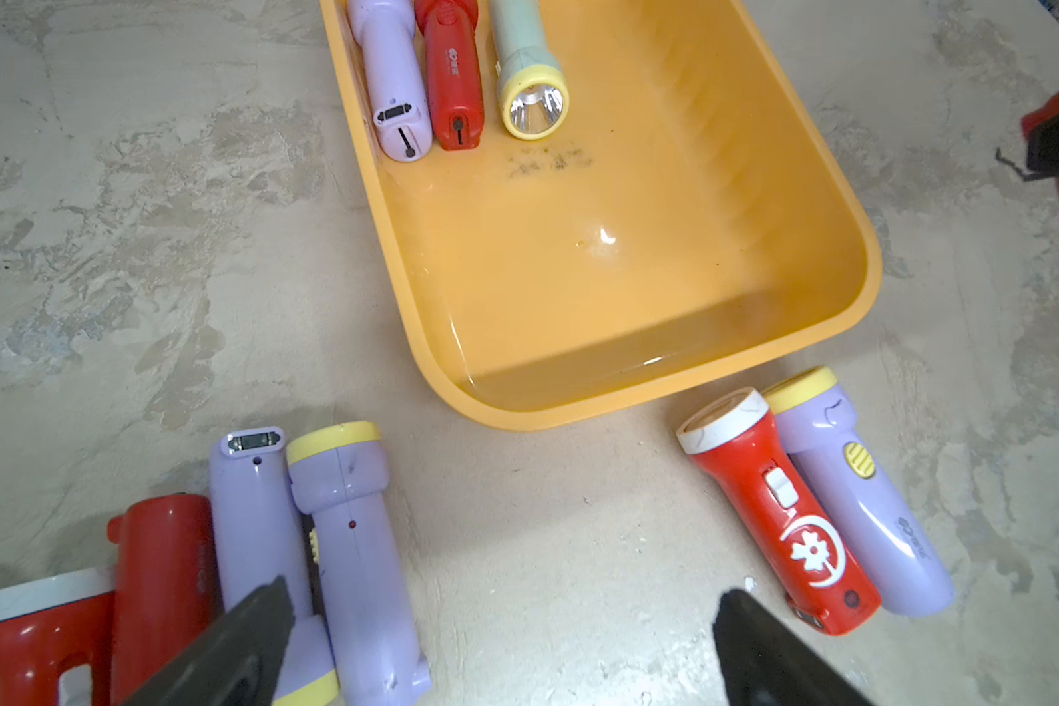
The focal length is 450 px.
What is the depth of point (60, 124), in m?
0.297
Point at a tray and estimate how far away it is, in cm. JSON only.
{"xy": [617, 260], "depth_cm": 29.6}
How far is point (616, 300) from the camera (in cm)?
28.7
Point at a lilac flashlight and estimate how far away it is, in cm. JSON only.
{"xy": [866, 507], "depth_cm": 22.7}
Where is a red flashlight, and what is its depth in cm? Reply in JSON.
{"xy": [462, 77], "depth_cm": 28.6}
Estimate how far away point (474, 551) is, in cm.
23.6
